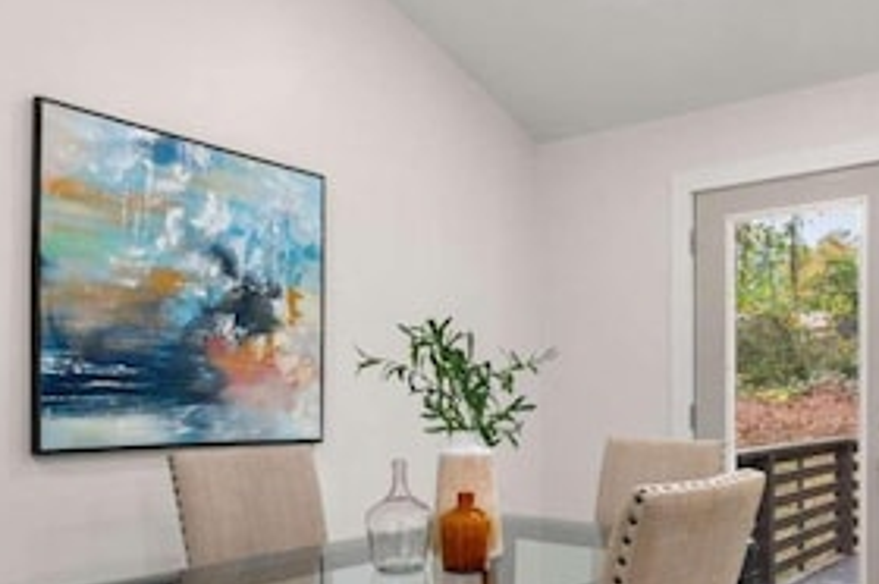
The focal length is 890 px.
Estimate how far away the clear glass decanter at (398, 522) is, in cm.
202.7
